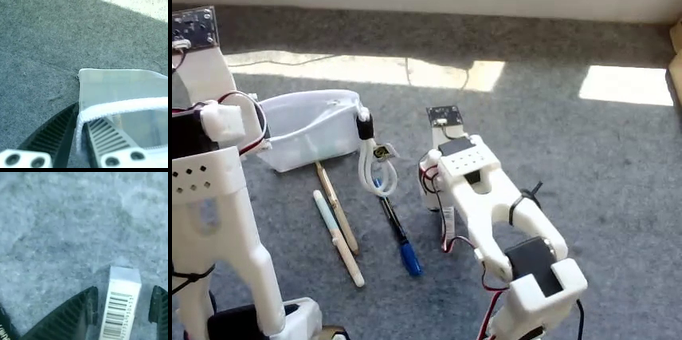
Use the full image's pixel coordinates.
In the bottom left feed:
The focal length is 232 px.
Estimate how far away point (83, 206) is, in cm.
10.9
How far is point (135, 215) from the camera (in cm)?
11.0
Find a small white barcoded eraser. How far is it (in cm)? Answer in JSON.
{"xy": [119, 324], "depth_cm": 11.6}
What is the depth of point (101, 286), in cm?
12.5
